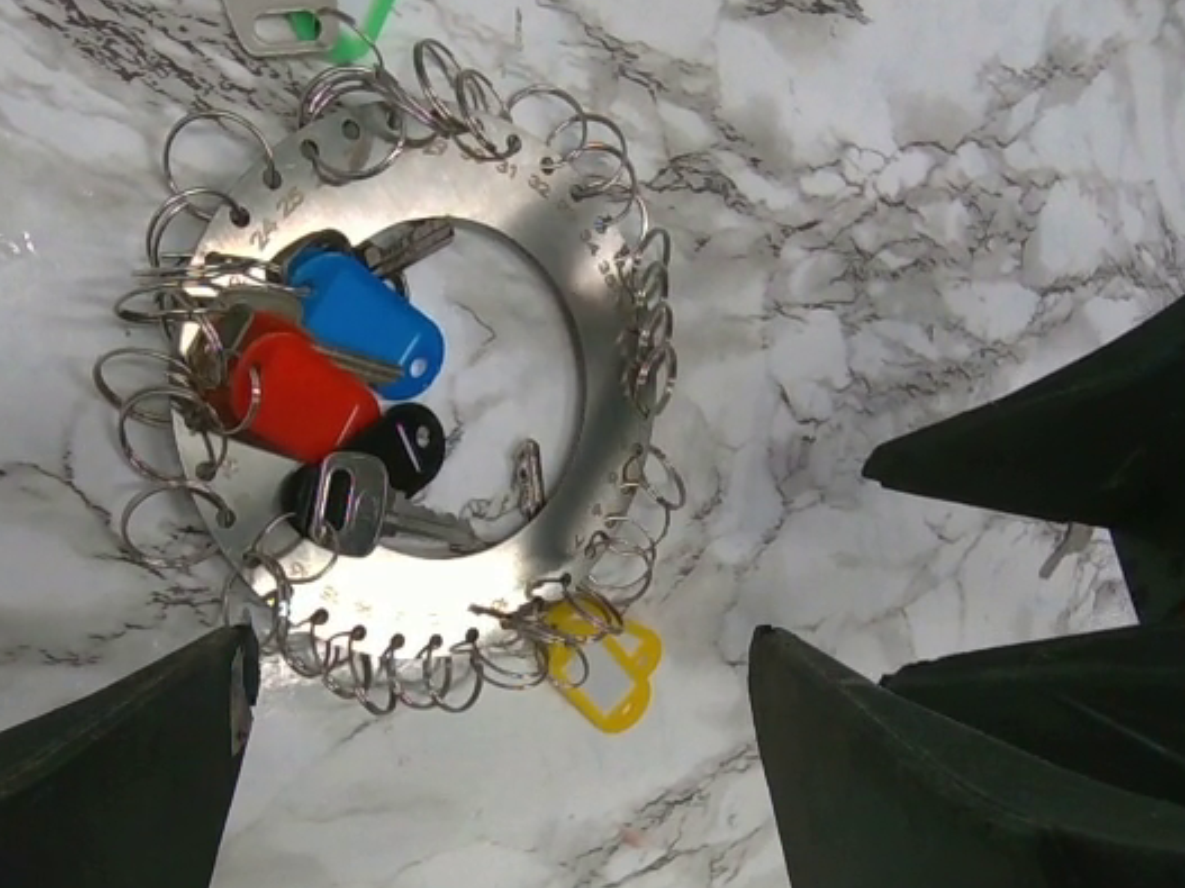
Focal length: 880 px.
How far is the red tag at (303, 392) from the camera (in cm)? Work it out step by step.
Real size ≈ 2.4 cm
Edge pixels: (261, 444), (329, 361)
Size in pixels = √((329 - 261)² + (444 - 361)²) = 107 px
Distance from the camera = focal length × real size / size in pixels = 880 × 2.4 / 107 = 19.7 cm
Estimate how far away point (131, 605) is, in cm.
19.5
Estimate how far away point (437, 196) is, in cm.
21.9
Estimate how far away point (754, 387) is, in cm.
30.0
